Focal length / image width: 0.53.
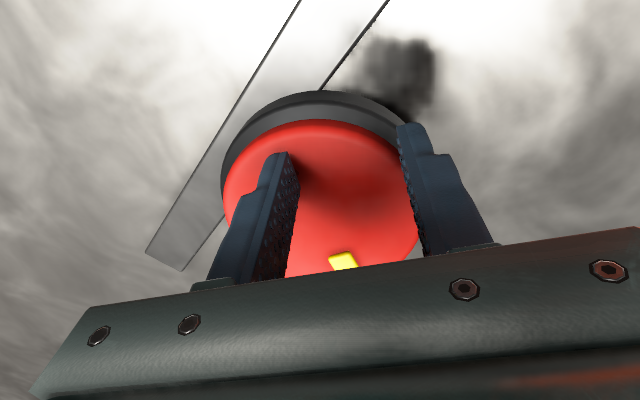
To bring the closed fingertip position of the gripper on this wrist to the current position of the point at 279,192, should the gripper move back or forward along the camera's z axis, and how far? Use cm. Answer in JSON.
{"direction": "back", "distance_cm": 2.4}

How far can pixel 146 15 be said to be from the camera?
0.157 metres

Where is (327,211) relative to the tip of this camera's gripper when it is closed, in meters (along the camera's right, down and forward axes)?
(-0.007, 0.023, 0.017)

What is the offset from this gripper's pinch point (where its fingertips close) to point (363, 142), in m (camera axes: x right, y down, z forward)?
(0.007, -0.006, -0.006)

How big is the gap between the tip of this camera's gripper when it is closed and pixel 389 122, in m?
0.026

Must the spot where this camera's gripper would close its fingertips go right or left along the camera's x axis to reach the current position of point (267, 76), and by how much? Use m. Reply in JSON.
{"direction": "left", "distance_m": 0.035}

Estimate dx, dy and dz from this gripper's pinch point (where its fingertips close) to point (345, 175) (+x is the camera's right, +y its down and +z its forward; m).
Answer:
(0.000, 0.007, 0.004)

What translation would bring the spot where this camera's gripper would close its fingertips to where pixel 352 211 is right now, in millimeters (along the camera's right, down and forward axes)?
(5, 23, 15)

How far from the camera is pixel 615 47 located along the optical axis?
0.144 meters

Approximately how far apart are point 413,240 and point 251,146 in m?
0.090

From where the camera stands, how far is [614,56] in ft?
0.478

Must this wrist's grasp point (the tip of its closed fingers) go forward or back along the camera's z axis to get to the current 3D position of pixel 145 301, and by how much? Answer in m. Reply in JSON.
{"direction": "back", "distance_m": 0.075}

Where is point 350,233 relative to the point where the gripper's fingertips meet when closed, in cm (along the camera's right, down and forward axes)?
(0.4, 3.5, 2.3)

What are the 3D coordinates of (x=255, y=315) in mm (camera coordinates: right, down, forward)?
(-12, 21, 65)

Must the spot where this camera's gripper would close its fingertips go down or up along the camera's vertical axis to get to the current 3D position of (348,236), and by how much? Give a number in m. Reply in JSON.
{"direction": "down", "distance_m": 0.036}

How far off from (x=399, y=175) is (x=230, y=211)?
84 millimetres

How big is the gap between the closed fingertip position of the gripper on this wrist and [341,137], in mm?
11

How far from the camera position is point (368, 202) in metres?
0.162

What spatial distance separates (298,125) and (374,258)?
8.0cm

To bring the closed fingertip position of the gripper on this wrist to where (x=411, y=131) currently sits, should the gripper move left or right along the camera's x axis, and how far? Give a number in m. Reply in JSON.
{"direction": "right", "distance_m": 0.024}
